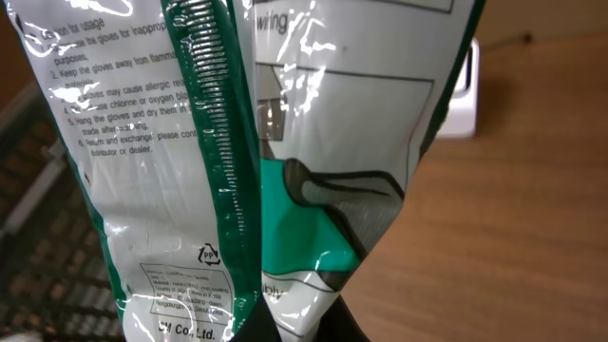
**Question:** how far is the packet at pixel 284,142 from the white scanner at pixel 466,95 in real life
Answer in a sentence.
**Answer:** My estimate is 43.2 centimetres.

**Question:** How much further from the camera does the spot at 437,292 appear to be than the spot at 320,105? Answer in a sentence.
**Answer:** It's 30.7 centimetres deeper.

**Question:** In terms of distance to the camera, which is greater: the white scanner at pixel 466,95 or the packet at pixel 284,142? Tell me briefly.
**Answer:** The white scanner, by depth.

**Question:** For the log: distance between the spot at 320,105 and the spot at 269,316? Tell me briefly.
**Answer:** ~4.4 centimetres

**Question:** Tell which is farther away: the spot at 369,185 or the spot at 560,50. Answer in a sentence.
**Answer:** The spot at 560,50 sits farther back.

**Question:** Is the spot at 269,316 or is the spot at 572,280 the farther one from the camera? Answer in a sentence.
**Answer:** The farther one is the spot at 572,280.

